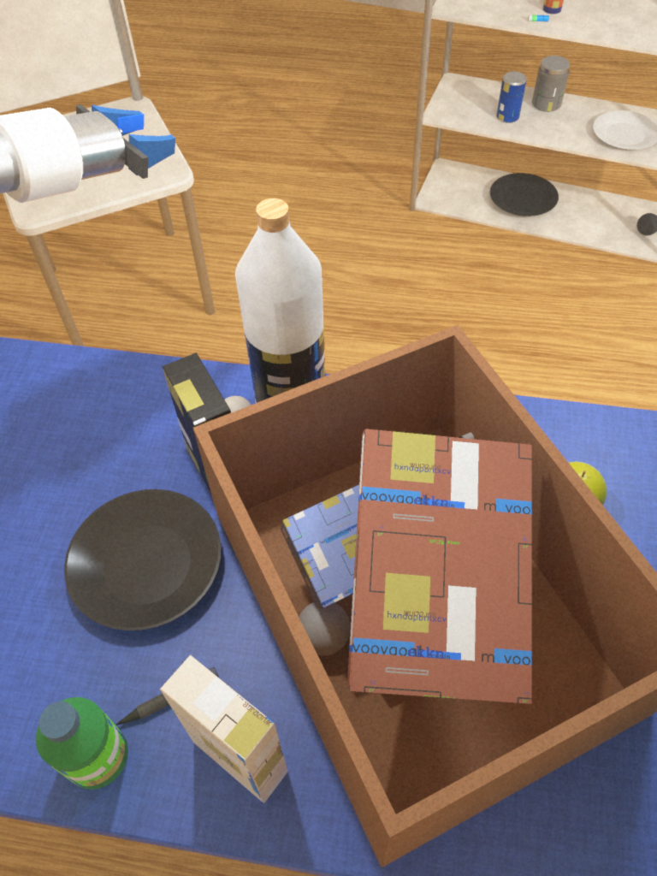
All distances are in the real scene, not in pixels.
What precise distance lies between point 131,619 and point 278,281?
37.9 centimetres

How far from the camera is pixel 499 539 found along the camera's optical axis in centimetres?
69.8

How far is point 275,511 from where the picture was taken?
89.7 centimetres

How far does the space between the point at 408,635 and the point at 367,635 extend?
0.116ft

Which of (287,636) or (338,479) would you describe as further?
(338,479)

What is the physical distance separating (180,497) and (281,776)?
0.321 m

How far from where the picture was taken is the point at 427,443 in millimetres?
715

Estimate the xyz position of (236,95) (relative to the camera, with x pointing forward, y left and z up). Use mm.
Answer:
(2913, 343, 1278)

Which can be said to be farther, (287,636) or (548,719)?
(548,719)

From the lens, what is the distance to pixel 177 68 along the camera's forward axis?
302.7 cm

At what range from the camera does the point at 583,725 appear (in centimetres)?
59.2

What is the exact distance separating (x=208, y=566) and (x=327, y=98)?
8.126ft

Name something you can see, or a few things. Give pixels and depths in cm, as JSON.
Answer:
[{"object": "book", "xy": [443, 569], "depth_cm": 68.6}, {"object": "bottle", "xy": [281, 305], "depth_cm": 77.3}]

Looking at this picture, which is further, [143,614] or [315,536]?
[143,614]

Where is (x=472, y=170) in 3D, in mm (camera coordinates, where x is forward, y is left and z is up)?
(2609, -482, 893)

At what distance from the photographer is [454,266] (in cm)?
235.8

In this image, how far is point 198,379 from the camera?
32.12 inches

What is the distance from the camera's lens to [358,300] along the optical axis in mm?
2283
